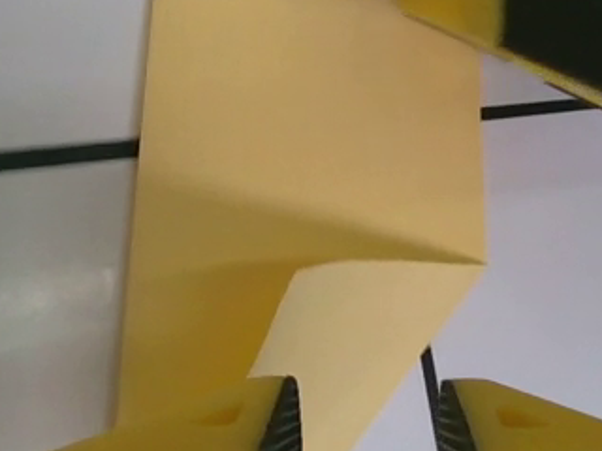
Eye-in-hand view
**Question:** Quick one: depth of the surface at x=132, y=145?
**Answer:** The camera's distance to the surface at x=132, y=145 comes out to 14.7 centimeters.

**Question:** From this vantage point, how far off is the surface at x=14, y=333?
**Answer:** The camera is separated from the surface at x=14, y=333 by 13.4 centimeters.

**Question:** The surface at x=396, y=444 is how far from the camera?
**Answer:** The surface at x=396, y=444 lies at roughly 17.5 centimeters from the camera.

**Question:** Find the distance between the surface at x=126, y=419 and the surface at x=14, y=333.
**Answer:** The Euclidean distance from the surface at x=126, y=419 to the surface at x=14, y=333 measures 2.6 centimeters.

